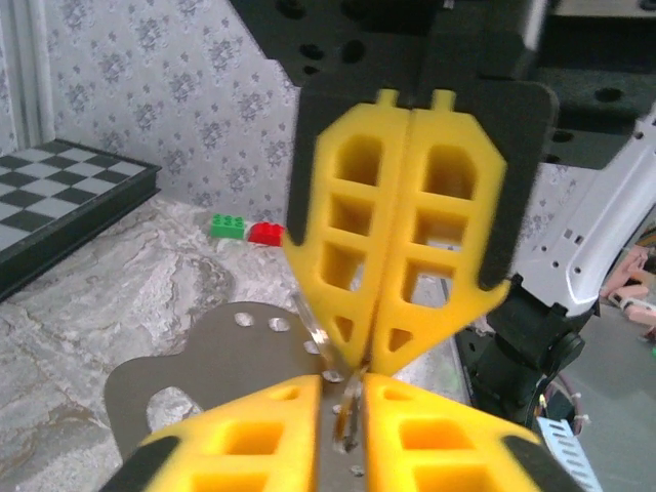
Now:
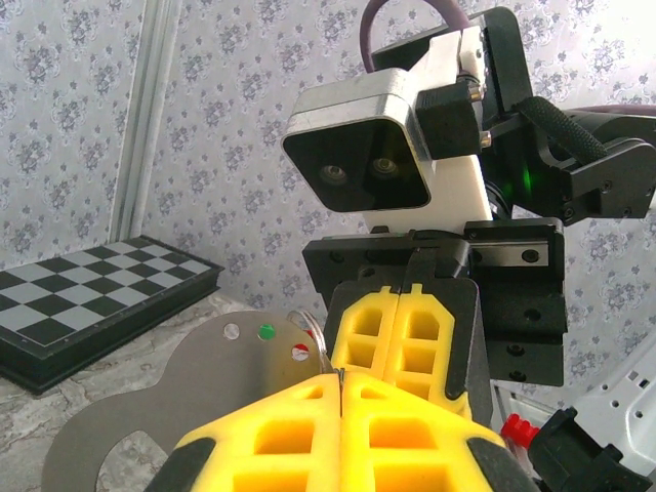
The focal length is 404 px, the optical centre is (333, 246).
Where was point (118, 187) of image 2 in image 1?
[10, 81]
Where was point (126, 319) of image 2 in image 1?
[57, 232]
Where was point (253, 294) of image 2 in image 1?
[199, 193]
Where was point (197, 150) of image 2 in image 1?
[100, 27]
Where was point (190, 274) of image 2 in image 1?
[123, 177]
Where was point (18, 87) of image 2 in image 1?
out of view
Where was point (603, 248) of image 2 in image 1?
hidden
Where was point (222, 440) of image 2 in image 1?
on the gripper
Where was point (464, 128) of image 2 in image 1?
moved
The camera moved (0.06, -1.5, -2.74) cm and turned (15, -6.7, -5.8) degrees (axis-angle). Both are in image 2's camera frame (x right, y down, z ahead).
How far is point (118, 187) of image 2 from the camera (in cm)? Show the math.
Same point in image 1: (10, 81)
Lens distortion: small
With the camera's turn undone = (10, 81) rotated by (-15, 6.7, 5.8) degrees = (111, 178)
Parallax in y = 178 - 187 = -9 px, too small to triangulate
Estimated depth: about 77.2 cm
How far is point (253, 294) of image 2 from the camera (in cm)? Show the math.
Same point in image 1: (199, 193)
Lens distortion: small
With the camera's turn undone = (199, 193) rotated by (-15, 6.7, 5.8) degrees = (251, 289)
Parallax in y = 289 - 294 = -5 px, too small to triangulate
Estimated depth: about 79.2 cm
